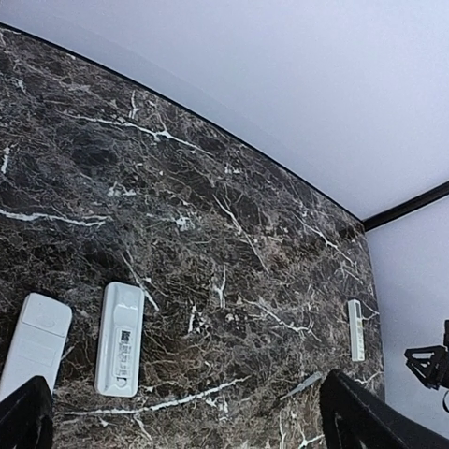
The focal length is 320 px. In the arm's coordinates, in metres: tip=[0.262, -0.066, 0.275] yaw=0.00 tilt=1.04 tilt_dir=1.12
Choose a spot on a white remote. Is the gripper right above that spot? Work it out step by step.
White remote: pixel (35, 353)
Going straight down, the gripper lands at: (34, 374)
Error right in the image: about -0.004 m
Error up in the image: about 0.023 m
Image right, in the arm's axes = (cos(yaw), sin(yaw)) = (cos(0.00), sin(0.00)) = (1.000, 0.000)
Image up, in the arm's axes = (-sin(yaw), cos(yaw)) = (0.000, 1.000)
Move = error right * image right + error up * image up = -0.004 * (1.000, 0.000) + 0.023 * (0.000, 1.000) = (-0.004, 0.023) m
Goal = tip + move = (0.262, -0.066) + (-0.004, 0.023) = (0.258, -0.043) m
Distance to move = sqrt((-0.004)^2 + 0.023^2) = 0.023 m
Lined up (within 0.02 m)? 0.023 >= 0.02, so no
